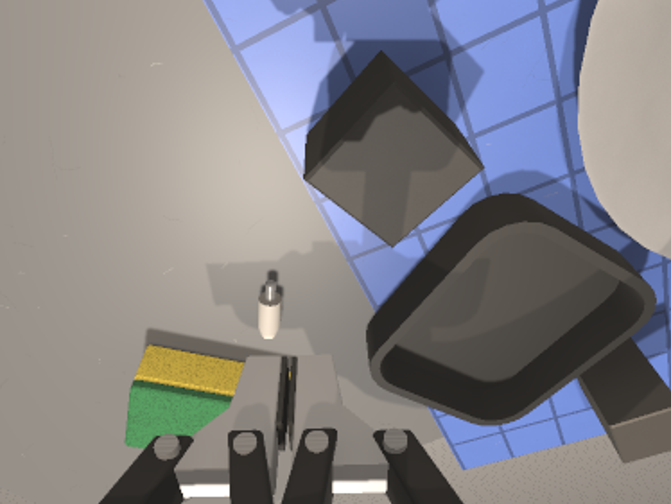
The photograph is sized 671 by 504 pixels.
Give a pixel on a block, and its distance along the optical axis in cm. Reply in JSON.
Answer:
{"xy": [634, 404], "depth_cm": 24.1}

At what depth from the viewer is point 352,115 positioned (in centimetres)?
16.1

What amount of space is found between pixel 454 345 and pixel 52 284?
222 mm

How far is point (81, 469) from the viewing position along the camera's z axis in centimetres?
34.2

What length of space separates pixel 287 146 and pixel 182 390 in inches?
5.65

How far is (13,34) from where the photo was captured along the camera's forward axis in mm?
175

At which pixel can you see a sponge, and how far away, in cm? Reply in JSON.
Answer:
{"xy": [178, 393], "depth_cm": 24.9}

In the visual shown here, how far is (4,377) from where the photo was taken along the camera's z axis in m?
0.283

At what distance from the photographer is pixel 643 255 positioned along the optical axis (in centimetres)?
24.3

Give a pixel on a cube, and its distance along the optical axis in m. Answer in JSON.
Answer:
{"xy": [388, 153], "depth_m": 0.158}

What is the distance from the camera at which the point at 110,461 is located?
0.338 m

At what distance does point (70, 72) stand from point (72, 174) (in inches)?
1.80

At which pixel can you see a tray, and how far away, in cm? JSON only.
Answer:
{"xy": [505, 312], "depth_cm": 25.9}

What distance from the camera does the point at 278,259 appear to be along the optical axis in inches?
9.37

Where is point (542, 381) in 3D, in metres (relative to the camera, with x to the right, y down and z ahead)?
(0.119, 0.074, 0.269)

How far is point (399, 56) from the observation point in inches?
7.21

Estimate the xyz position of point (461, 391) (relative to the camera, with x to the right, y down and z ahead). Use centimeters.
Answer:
(7.8, 8.6, 28.8)

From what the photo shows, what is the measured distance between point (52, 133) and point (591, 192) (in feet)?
0.791

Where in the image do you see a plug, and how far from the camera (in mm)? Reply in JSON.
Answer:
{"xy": [270, 311], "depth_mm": 242}
